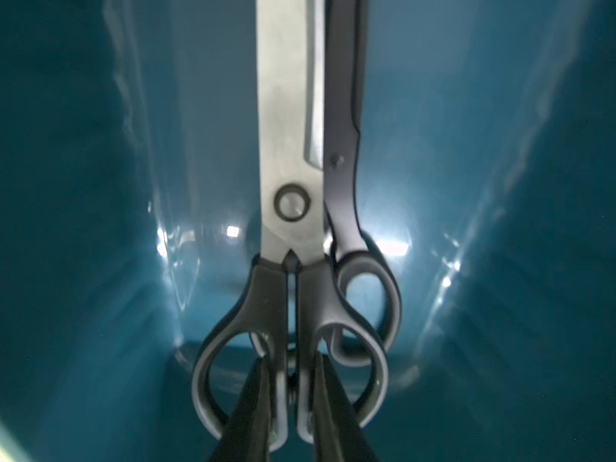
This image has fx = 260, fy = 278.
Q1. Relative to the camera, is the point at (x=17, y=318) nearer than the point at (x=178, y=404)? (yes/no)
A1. Yes.

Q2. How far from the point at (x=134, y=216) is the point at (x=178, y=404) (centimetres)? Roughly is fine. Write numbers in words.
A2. Ten centimetres.

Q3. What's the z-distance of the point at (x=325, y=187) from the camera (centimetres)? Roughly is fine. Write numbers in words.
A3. Ten centimetres.

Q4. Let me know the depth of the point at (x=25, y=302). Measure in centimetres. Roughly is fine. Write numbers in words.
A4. Seven centimetres.

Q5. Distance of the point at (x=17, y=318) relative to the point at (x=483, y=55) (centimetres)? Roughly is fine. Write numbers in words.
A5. Fifteen centimetres.

